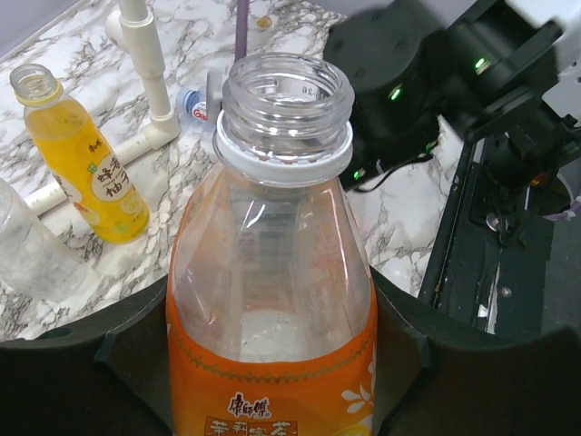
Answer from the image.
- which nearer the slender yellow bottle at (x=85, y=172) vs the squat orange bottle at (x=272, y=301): The squat orange bottle
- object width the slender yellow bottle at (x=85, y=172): 5.3 cm
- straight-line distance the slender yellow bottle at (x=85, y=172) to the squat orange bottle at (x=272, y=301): 30.0 cm
